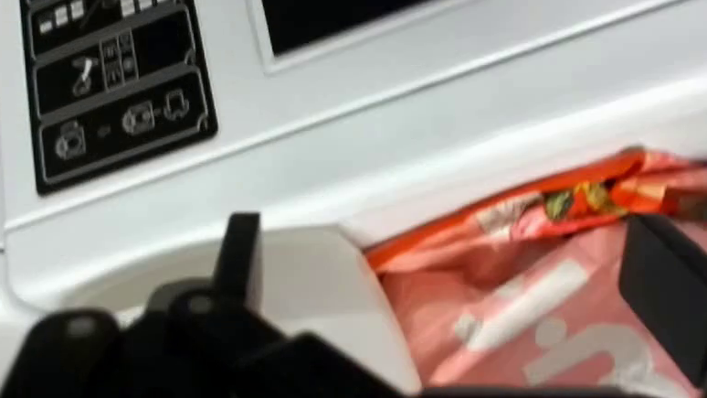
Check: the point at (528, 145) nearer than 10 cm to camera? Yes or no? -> No
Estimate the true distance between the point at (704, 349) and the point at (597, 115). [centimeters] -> Somewhere around 12.1 cm.
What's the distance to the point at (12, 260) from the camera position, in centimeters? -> That's 27.5 cm.
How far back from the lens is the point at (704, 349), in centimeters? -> Roughly 13.5 cm from the viewpoint.
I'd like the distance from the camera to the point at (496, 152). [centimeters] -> The depth is 24.6 cm.
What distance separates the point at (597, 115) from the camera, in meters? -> Looks like 0.239 m.
